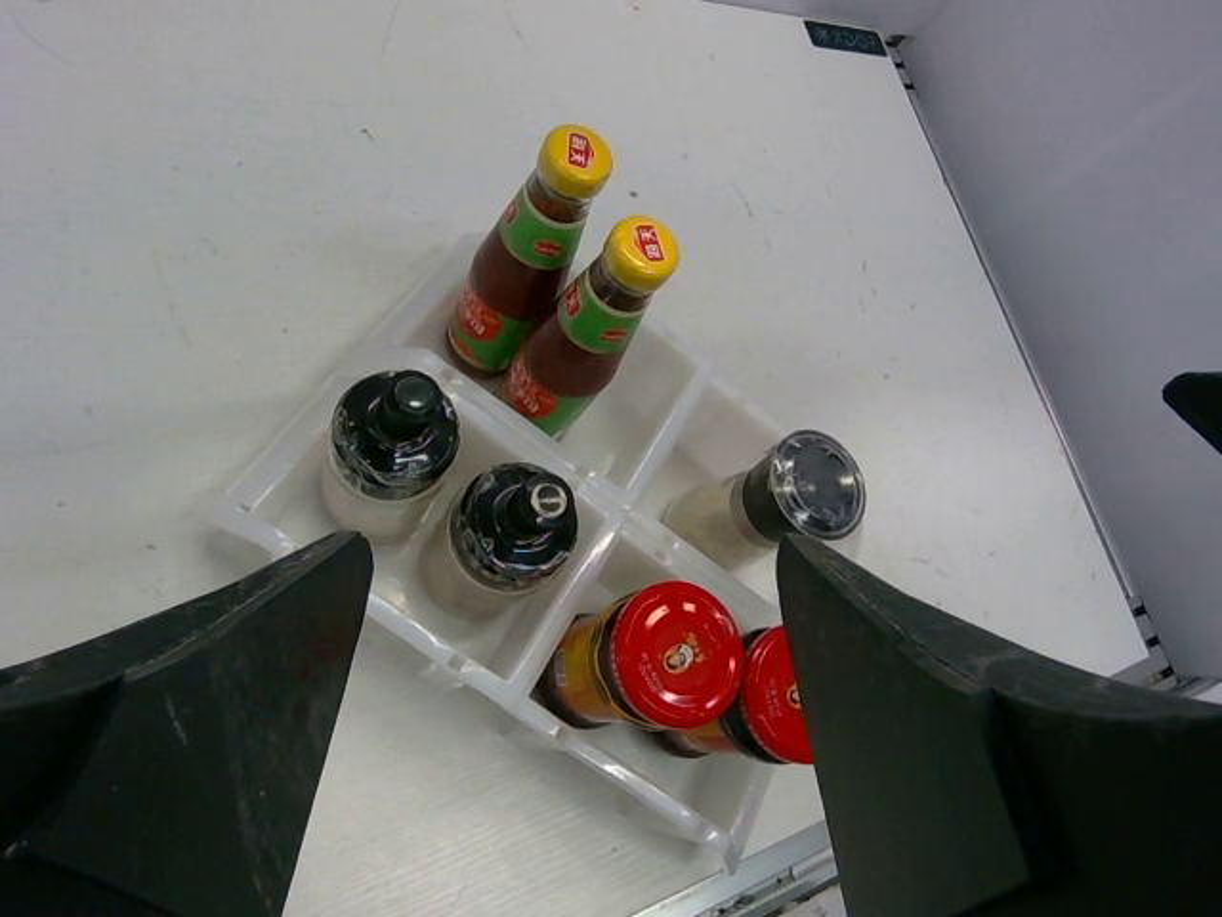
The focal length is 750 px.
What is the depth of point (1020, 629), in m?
0.620
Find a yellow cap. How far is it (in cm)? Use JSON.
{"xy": [575, 157], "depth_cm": 33.2}
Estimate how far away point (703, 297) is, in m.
0.594
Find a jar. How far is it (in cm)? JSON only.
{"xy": [655, 663], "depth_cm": 33.2}
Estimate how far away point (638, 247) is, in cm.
32.8
